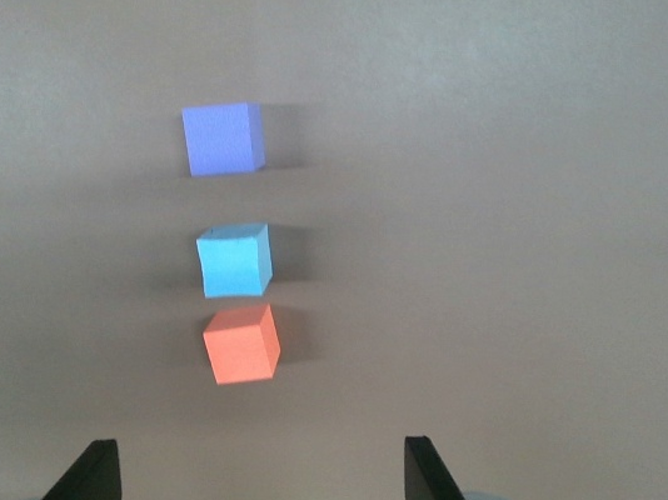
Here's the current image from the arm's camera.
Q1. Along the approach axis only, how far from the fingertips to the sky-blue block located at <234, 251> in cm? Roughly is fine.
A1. 31

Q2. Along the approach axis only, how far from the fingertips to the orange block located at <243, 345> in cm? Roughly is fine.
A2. 33

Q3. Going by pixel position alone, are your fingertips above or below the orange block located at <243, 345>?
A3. below

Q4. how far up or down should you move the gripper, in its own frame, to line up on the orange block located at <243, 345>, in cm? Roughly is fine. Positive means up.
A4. -6

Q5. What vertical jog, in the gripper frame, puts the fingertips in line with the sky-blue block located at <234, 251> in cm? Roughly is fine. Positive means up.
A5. 4

